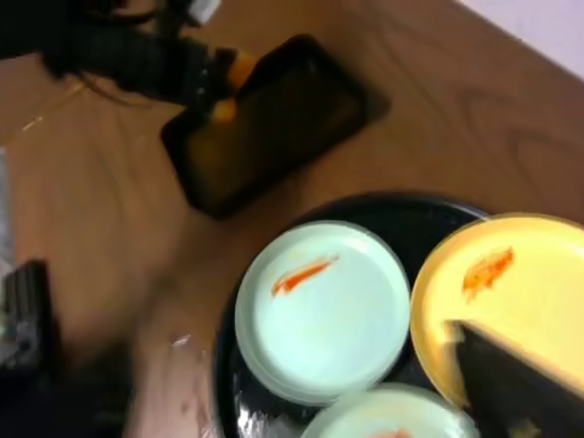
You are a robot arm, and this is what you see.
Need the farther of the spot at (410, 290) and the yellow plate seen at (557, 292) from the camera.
It would be the spot at (410, 290).
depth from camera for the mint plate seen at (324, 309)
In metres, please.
That's 0.422 metres.
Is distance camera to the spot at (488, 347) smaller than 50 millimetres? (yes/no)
No.
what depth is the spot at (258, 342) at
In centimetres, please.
About 43.1 centimetres.
